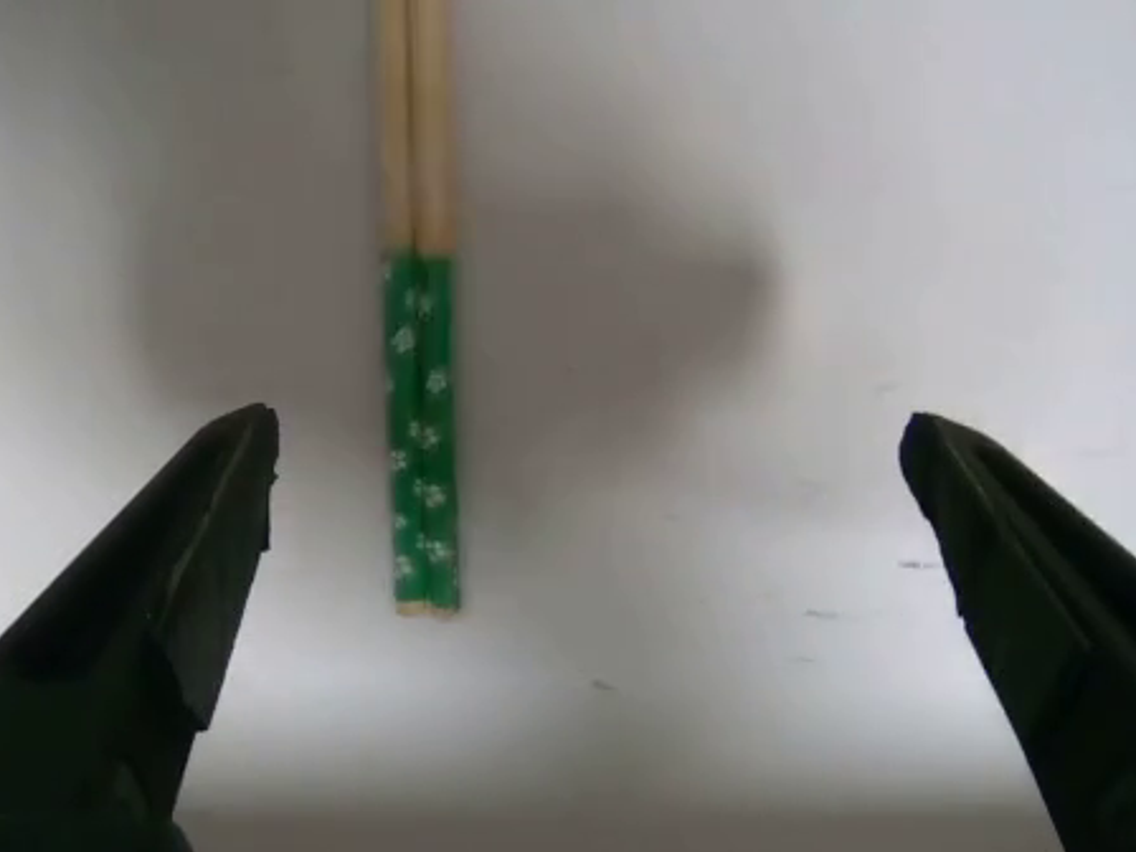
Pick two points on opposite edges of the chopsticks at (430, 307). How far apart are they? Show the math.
Physical span ≈ 1.4 cm
Opposite edges: (384, 309), (455, 306)
Span in the image = √((455 - 384)² + (309 - 306)²) = 71 px
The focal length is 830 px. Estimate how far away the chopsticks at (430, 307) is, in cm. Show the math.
Distance from the camera = focal length · physical span / span in the image = 830 · 1.4 / 71 = 16.4 cm
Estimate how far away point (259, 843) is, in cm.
19.1
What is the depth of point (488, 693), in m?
0.189
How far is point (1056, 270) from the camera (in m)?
0.182
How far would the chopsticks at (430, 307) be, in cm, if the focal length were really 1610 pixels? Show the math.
Distance from the camera = focal length · physical span / span in the image = 1610 · 1.4 / 71 = 31.7 cm
